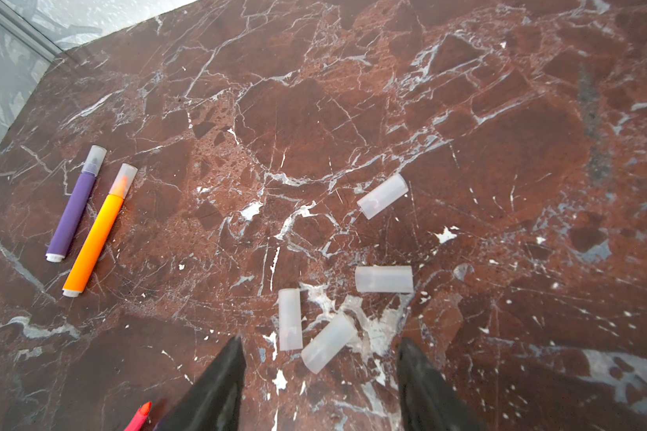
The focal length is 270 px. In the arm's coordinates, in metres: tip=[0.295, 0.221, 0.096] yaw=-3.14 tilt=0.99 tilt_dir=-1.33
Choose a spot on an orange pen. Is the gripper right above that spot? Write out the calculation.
Orange pen: pixel (91, 250)
Going straight down, the gripper lands at: (365, 347)
Gap right in the image ≈ -0.268 m
Gap up in the image ≈ 0.078 m
Image right, in the arm's axes = (cos(yaw), sin(yaw)) = (cos(-3.14), sin(-3.14)) = (-1.000, -0.002)
Image up, in the arm's axes = (-sin(yaw), cos(yaw)) = (0.002, -1.000)
Move = gap right × image right + gap up × image up = -0.268 × (-1.000, -0.002) + 0.078 × (0.002, -1.000) = (0.268, -0.077) m
Goal = tip + move = (0.295, 0.221) + (0.268, -0.077) = (0.563, 0.144) m
Length of the move = √(0.268² + (-0.077)²) = 0.279 m
Lined up (within 0.02 m)? 0.279 ≥ 0.02, so no
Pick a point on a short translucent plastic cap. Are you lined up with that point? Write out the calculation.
Short translucent plastic cap: pixel (392, 189)
Going straight down, the gripper lands at: (365, 347)
Gap right in the image ≈ 0.029 m
Gap up in the image ≈ 0.095 m
Image right, in the arm's axes = (cos(yaw), sin(yaw)) = (cos(-3.14), sin(-3.14)) = (-1.000, -0.002)
Image up, in the arm's axes = (-sin(yaw), cos(yaw)) = (0.002, -1.000)
Move = gap right × image right + gap up × image up = 0.029 × (-1.000, -0.002) + 0.095 × (0.002, -1.000) = (-0.029, -0.095) m
Goal = tip + move = (0.295, 0.221) + (-0.029, -0.095) = (0.266, 0.126) m
Length of the move = √((-0.029)² + (-0.095)²) = 0.099 m
Lined up (within 0.02 m)? 0.099 ≥ 0.02, so no
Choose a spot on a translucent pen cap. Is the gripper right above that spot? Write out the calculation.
Translucent pen cap: pixel (127, 171)
Going straight down, the gripper lands at: (365, 347)
Gap right in the image ≈ -0.255 m
Gap up in the image ≈ 0.163 m
Image right, in the arm's axes = (cos(yaw), sin(yaw)) = (cos(-3.14), sin(-3.14)) = (-1.000, -0.002)
Image up, in the arm's axes = (-sin(yaw), cos(yaw)) = (0.002, -1.000)
Move = gap right × image right + gap up × image up = -0.255 × (-1.000, -0.002) + 0.163 × (0.002, -1.000) = (0.255, -0.162) m
Goal = tip + move = (0.295, 0.221) + (0.255, -0.162) = (0.550, 0.059) m
Length of the move = √(0.255² + (-0.162)²) = 0.302 m
Lined up (within 0.02 m)? 0.302 ≥ 0.02, so no
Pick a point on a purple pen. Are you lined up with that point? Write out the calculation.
Purple pen: pixel (86, 181)
Going straight down, the gripper lands at: (365, 347)
Gap right in the image ≈ -0.323 m
Gap up in the image ≈ 0.163 m
Image right, in the arm's axes = (cos(yaw), sin(yaw)) = (cos(-3.14), sin(-3.14)) = (-1.000, -0.002)
Image up, in the arm's axes = (-sin(yaw), cos(yaw)) = (0.002, -1.000)
Move = gap right × image right + gap up × image up = -0.323 × (-1.000, -0.002) + 0.163 × (0.002, -1.000) = (0.323, -0.162) m
Goal = tip + move = (0.295, 0.221) + (0.323, -0.162) = (0.618, 0.059) m
Length of the move = √(0.323² + (-0.162)²) = 0.361 m
Lined up (within 0.02 m)? 0.361 ≥ 0.02, so no
